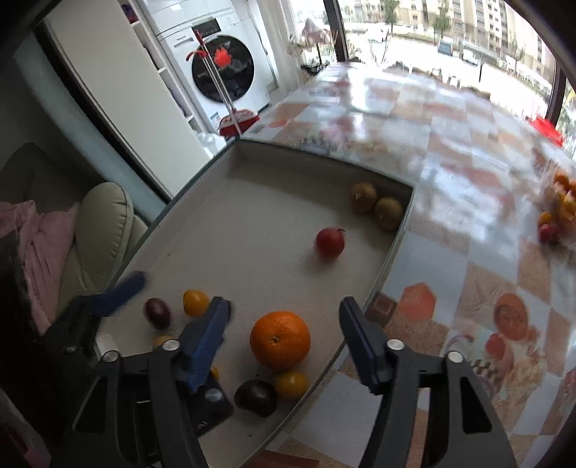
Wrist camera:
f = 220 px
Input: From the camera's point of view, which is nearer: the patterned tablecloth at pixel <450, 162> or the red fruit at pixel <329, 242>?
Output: I'd say the red fruit.
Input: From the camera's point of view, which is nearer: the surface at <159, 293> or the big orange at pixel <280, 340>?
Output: I'd say the big orange at pixel <280, 340>.
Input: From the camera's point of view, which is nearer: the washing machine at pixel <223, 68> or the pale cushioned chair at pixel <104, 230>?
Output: I'd say the pale cushioned chair.
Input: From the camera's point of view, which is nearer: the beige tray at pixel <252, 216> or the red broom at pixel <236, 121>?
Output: I'd say the beige tray.
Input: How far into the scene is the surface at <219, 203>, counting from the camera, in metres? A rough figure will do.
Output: Roughly 0.24 metres.
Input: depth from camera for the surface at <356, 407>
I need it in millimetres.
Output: 118 millimetres or so.
